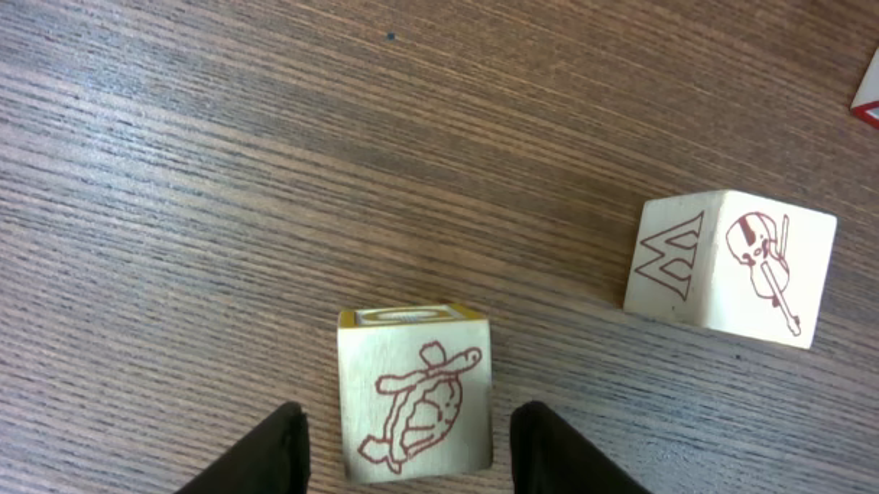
### In image terms, is the violin cube located at column 730, row 270 left of the end effector?
No

### Looking through the gripper camera, what's the vertical distance between the gripper's aim line and the violin cube located at column 730, row 270 in millimeters? No need to be exact. Answer in a sentence.
The gripper's vertical error to the violin cube located at column 730, row 270, expressed in its own frame, is 26 millimeters up.

### What vertical offset, in the gripper frame, lies between the turtle cube located at column 415, row 392 and the gripper's approach axis in millimeters? No need to be exact. Answer in a sentence.
Measured in the wrist cam image, the turtle cube located at column 415, row 392's vertical distance from the end effector's aim line is 10 millimeters up.

